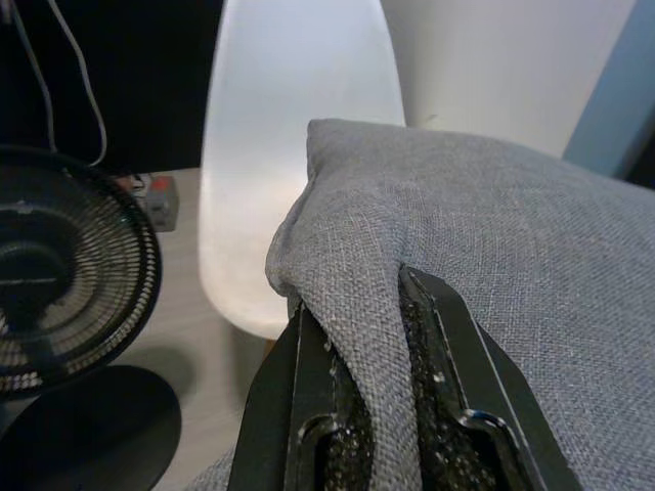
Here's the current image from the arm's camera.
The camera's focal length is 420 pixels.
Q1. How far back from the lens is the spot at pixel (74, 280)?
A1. 58.1 cm

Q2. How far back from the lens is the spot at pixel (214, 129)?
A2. 76.0 cm

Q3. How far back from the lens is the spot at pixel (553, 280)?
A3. 11.1 cm

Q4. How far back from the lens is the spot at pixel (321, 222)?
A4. 10.4 cm

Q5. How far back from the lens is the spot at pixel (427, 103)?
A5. 80.0 cm

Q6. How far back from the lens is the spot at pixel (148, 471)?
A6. 78.6 cm

